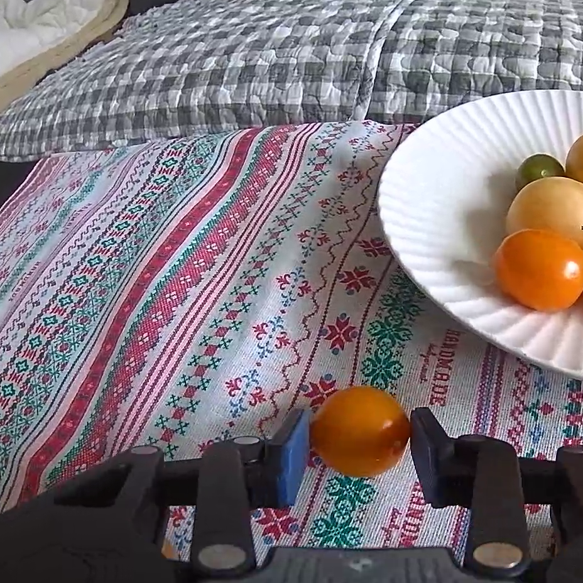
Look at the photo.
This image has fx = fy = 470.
- Which sits closer to the camera, the beige blanket at column 39, row 53 or the white ribbed plate at column 444, row 197, in this frame?
- the white ribbed plate
- Measure the width of the orange tomato at column 360, row 430 from the image.
- 3.0 centimetres
- What depth does the camera see the orange tomato at column 360, row 430 at?
- 13.6 centimetres
